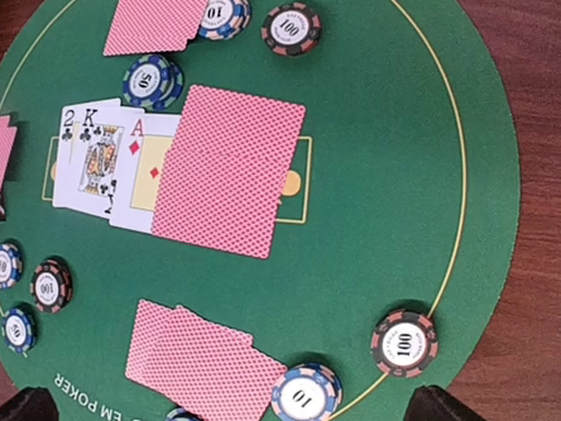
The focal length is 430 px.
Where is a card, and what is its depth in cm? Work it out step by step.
Position in the image: (140, 157)
Edge pixels: (125, 227), (155, 113)
Size in pixels = sqrt((155 - 125)^2 + (227 - 113)^2) = 118 px
Actual size ≈ 8.8 cm
Distance from the camera = focal length * actual size / size in pixels = 430 * 8.8 / 118 = 32.1 cm
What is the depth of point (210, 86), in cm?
30.3
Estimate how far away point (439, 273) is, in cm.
23.1
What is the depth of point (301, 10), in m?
0.271
